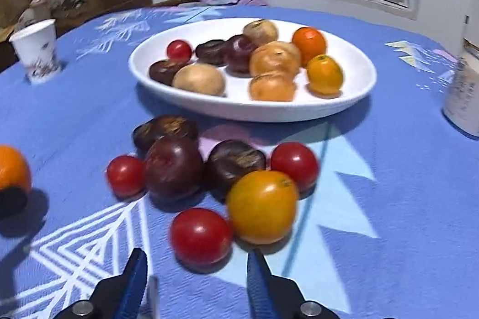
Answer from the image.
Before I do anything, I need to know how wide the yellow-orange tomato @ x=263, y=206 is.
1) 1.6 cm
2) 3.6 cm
2)
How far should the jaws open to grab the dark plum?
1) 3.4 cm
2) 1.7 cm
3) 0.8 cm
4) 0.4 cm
1)
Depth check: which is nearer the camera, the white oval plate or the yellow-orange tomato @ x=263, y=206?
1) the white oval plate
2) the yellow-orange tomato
2)
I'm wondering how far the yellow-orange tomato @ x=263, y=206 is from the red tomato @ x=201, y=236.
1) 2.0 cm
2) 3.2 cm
2)
